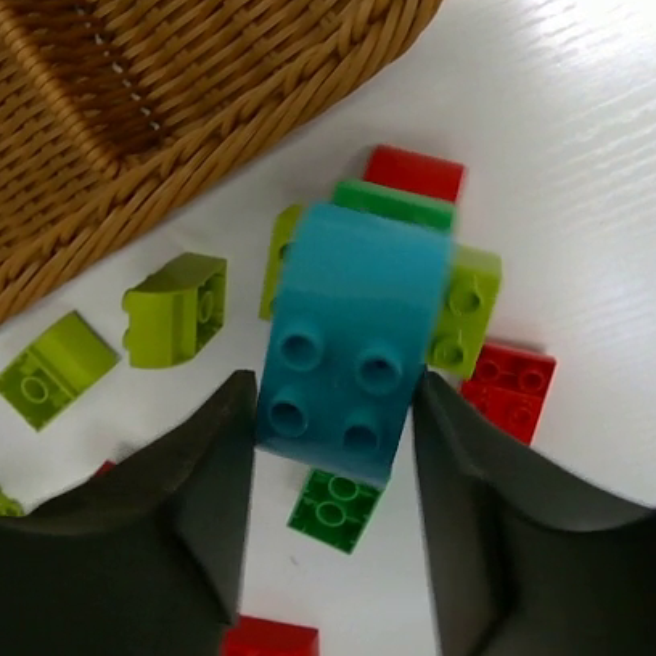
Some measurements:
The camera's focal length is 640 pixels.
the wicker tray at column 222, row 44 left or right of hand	left
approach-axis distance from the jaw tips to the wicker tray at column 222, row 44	0.135 meters
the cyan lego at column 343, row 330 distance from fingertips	0.026 meters
